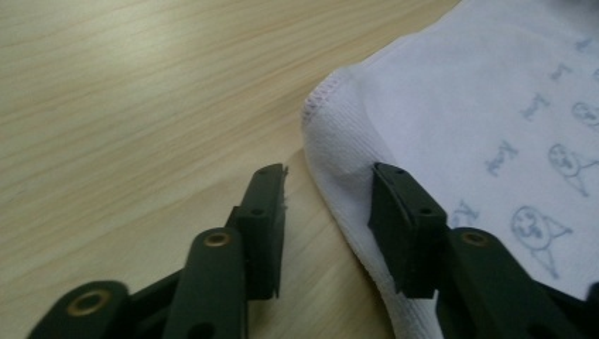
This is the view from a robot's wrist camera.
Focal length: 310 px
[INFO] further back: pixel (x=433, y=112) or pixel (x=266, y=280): pixel (x=433, y=112)
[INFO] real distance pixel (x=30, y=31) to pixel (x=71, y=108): 49 mm
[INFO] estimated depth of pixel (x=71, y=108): 120 mm
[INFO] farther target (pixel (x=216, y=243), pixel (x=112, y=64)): pixel (x=112, y=64)
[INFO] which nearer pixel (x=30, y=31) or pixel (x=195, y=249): pixel (x=195, y=249)
